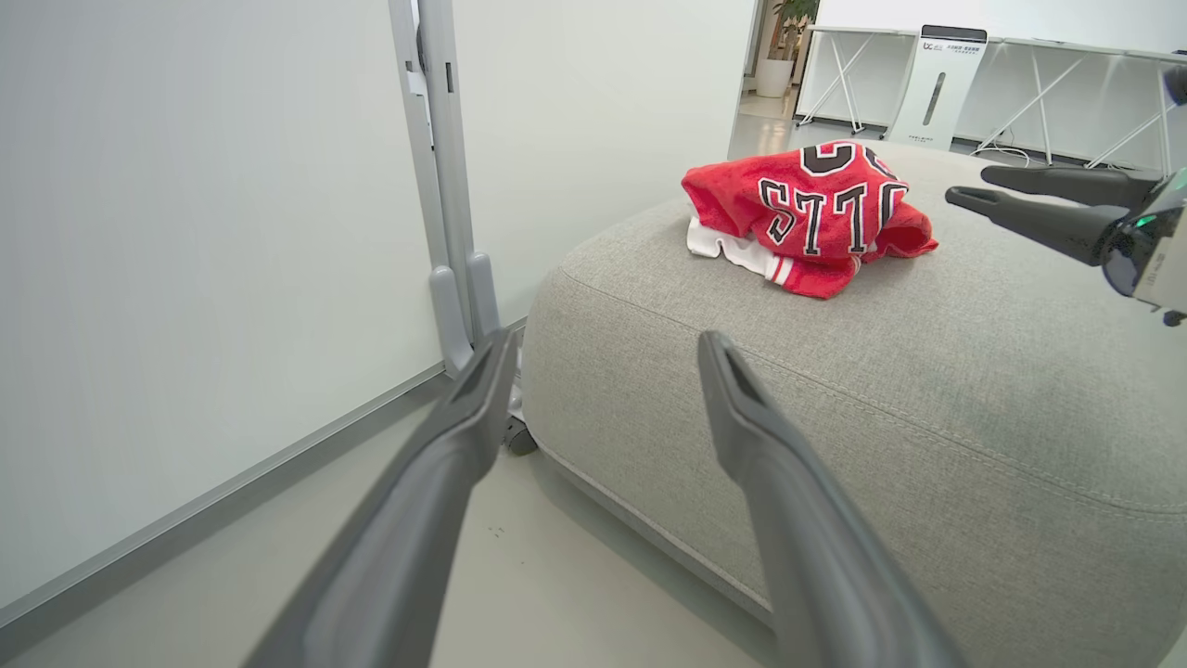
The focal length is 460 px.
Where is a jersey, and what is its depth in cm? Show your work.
Location: (810, 198)
Opposite edges: (782, 153), (844, 287)
Apparent size = sqrt((844 - 782)^2 + (287 - 153)^2) = 148 px
Real size ≈ 11.8 cm
Distance from the camera = focal length * real size / apparent size = 460 * 11.8 / 148 = 36.7 cm
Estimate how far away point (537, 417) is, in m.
0.508
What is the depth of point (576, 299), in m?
0.432
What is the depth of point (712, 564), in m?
0.402
